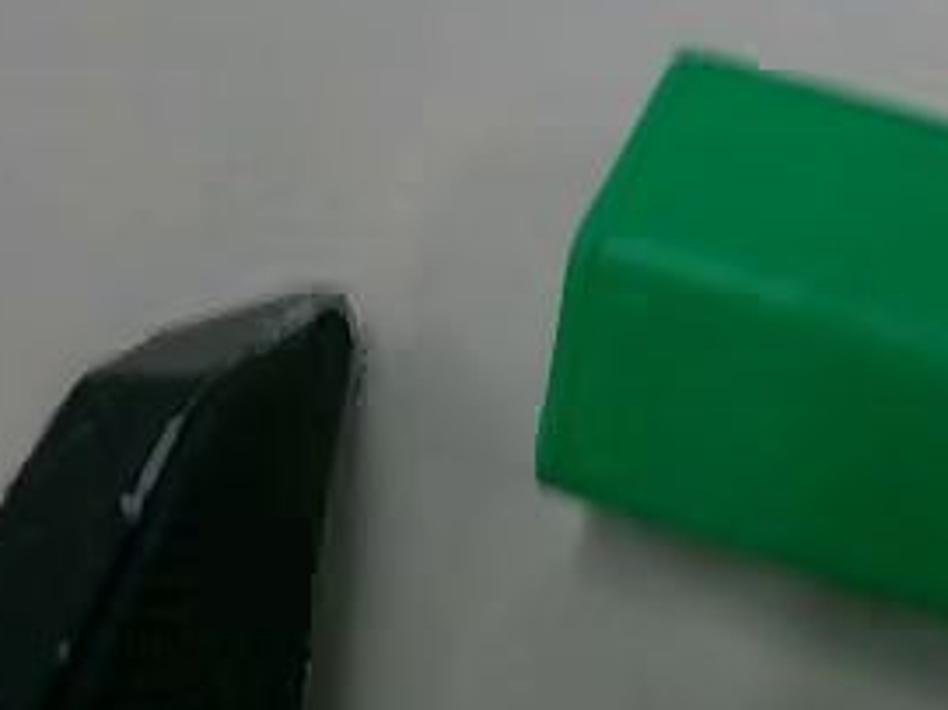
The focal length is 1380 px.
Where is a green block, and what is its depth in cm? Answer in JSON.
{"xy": [837, 306], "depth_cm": 7.6}
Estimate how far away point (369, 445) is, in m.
0.100
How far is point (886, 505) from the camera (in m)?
0.078
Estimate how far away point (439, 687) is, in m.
0.089
